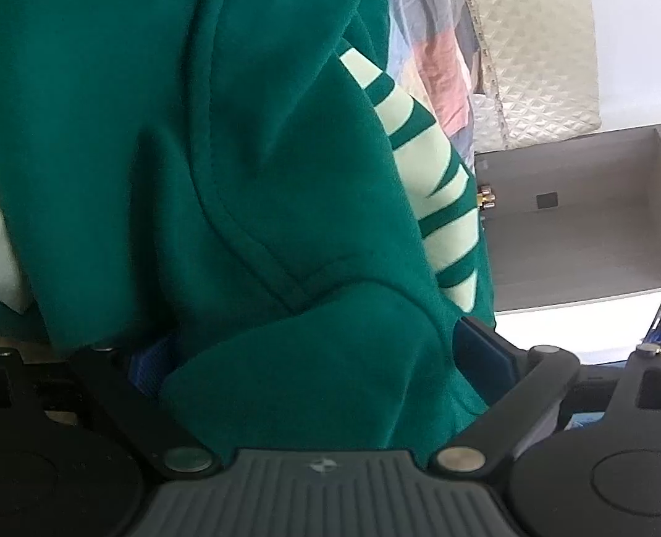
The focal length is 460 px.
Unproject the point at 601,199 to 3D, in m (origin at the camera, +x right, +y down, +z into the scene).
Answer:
(1.113, -0.258, 1.666)

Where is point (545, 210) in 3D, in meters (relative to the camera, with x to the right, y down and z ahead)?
(0.895, -0.223, 1.783)

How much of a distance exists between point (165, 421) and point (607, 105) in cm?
171.7

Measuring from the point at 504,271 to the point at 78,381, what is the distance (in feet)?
5.923

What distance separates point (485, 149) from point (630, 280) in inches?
29.13

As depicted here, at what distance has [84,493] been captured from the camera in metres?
0.052

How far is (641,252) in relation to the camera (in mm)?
1492

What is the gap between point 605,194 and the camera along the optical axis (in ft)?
5.397

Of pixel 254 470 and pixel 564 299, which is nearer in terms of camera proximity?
pixel 254 470

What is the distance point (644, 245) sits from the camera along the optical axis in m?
1.499

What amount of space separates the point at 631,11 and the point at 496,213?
3.255 ft

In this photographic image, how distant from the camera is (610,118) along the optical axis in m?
1.388

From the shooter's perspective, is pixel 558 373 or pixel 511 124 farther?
pixel 511 124

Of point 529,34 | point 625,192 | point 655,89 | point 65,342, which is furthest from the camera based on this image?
point 625,192

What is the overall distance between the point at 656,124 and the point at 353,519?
6.001 ft

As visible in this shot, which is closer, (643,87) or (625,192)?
(643,87)

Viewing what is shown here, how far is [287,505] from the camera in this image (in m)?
0.056

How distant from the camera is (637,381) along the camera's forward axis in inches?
3.08

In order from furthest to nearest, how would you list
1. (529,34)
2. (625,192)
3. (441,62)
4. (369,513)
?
(625,192) > (529,34) > (441,62) > (369,513)

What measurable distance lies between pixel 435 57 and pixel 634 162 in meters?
1.147

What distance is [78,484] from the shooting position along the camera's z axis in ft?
0.177

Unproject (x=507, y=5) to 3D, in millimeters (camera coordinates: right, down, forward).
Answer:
(484, -697, 1046)

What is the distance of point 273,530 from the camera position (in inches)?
2.03
